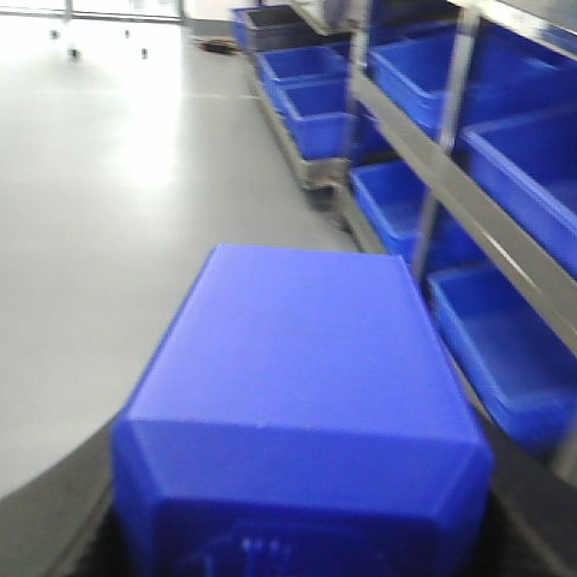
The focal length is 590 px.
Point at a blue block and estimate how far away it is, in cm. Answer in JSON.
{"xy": [302, 361], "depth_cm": 9.2}
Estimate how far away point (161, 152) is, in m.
2.673
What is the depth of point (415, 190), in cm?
206.8
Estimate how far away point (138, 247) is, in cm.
201.8
